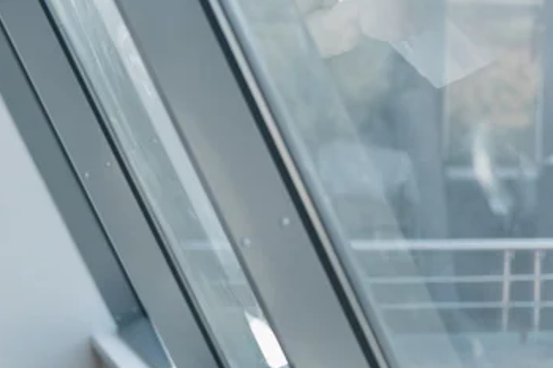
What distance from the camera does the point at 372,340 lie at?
1.73 m

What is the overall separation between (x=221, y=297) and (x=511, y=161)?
2.20 metres

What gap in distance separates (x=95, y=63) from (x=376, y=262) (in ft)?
7.88

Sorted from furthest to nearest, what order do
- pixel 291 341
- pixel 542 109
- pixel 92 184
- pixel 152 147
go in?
pixel 92 184
pixel 152 147
pixel 291 341
pixel 542 109

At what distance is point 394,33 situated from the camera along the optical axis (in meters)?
1.39

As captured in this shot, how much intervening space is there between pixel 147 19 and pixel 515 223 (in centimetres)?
87

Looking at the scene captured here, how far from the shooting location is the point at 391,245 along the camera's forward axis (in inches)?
61.2

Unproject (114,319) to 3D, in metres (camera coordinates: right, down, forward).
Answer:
(-0.69, 0.58, 4.91)

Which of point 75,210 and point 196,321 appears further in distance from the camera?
point 75,210

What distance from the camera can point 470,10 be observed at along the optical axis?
1.23 meters

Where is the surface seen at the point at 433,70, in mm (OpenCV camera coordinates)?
(175, -127, 1307)

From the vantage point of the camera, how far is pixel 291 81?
174 cm

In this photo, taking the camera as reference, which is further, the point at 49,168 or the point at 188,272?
the point at 49,168

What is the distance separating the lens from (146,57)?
190cm

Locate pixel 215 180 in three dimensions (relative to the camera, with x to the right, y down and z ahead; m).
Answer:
(-0.10, 0.00, 1.85)

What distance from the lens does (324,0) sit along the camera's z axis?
5.18ft

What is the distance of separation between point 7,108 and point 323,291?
3.31m

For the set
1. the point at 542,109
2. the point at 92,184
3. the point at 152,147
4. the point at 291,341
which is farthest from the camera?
the point at 92,184

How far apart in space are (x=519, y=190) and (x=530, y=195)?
0.02 metres

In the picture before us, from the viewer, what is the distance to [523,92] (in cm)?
118

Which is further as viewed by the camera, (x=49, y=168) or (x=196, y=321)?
(x=49, y=168)

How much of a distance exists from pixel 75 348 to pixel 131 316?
277 millimetres

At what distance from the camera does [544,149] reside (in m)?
1.16
